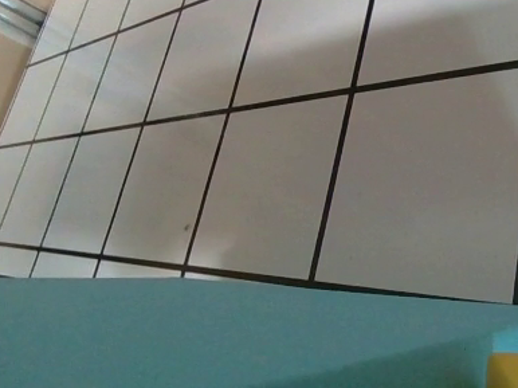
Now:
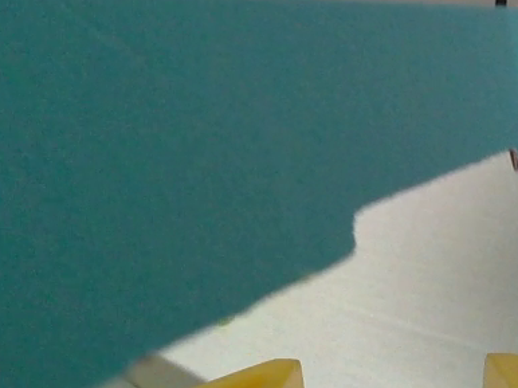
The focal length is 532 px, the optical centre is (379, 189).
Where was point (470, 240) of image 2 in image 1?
out of view
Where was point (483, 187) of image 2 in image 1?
hidden
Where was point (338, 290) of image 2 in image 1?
out of view
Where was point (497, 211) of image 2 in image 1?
out of view
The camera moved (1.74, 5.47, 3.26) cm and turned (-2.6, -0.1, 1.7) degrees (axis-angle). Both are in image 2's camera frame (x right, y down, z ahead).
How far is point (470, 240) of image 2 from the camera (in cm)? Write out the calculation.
Match in image 1: out of view, so can't triangulate
Estimated depth ≈ 14.8 cm
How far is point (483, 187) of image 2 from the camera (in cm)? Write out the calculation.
Match in image 1: hidden, so can't triangulate
Estimated depth ≈ 15.0 cm
